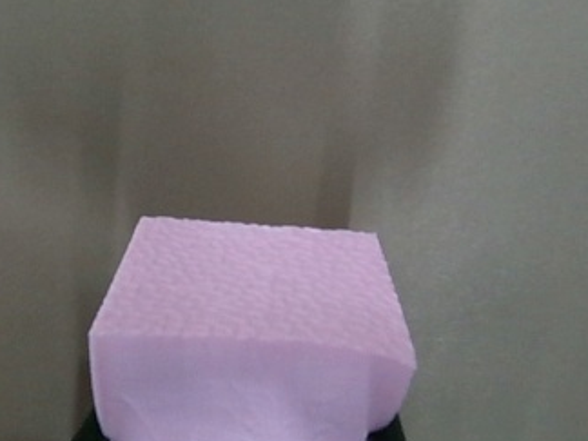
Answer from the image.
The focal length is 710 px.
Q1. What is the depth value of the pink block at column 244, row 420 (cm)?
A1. 12.9 cm from the camera.

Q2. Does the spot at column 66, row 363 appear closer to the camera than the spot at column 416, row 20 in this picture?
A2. No.

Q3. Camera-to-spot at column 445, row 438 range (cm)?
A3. About 23.3 cm.

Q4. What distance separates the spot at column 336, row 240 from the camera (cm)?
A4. Its depth is about 17.0 cm.

